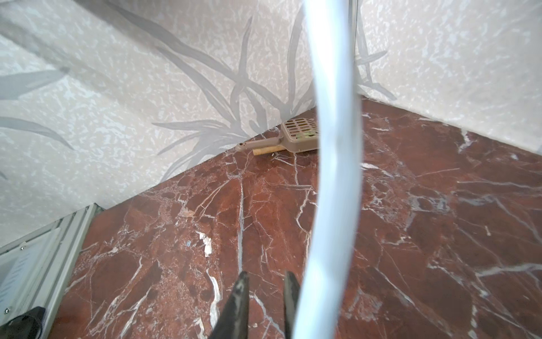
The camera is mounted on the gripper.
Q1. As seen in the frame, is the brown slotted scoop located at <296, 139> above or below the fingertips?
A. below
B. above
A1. B

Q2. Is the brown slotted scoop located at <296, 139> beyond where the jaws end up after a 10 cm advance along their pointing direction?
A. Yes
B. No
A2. A

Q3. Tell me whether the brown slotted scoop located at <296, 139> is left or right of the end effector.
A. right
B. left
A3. A

